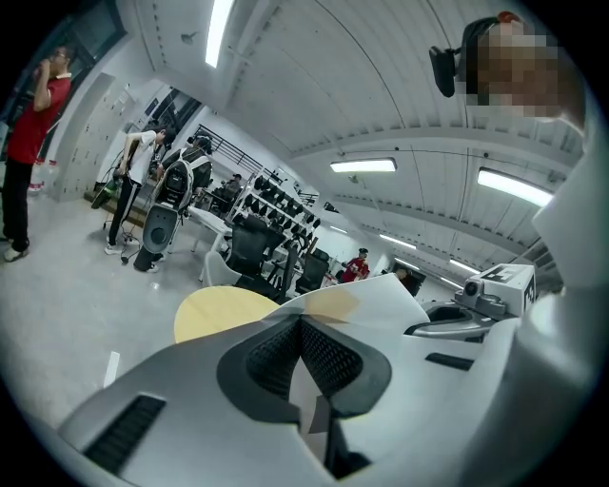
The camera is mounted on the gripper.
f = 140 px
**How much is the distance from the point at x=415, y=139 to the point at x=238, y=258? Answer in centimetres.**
228.0 centimetres

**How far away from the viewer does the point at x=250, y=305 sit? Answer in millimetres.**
683 millimetres

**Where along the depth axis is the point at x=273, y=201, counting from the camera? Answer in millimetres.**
2988 millimetres

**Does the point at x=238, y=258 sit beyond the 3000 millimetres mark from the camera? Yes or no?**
no

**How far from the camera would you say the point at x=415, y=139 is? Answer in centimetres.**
115.4 centimetres

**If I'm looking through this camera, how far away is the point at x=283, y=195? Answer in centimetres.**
298.2 centimetres

